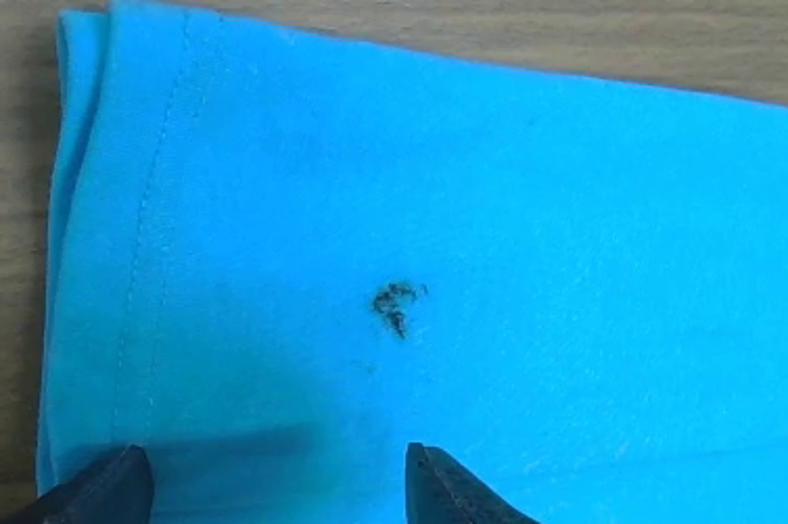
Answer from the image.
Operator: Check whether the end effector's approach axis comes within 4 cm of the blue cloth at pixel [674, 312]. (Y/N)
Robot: N.
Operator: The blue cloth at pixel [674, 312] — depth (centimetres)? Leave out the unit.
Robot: 19.8
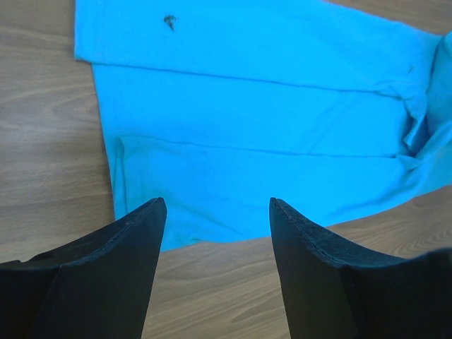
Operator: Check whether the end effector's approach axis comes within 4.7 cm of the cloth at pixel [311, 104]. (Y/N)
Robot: N.
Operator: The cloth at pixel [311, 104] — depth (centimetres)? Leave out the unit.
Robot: 29.9
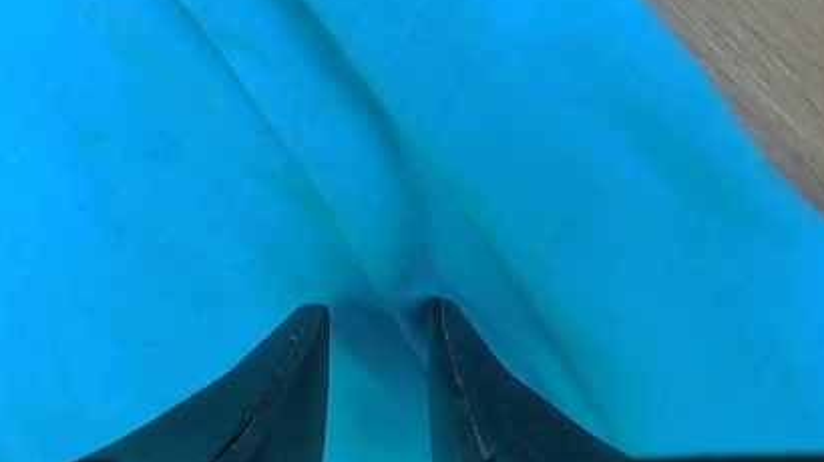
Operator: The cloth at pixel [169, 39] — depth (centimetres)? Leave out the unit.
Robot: 14.0
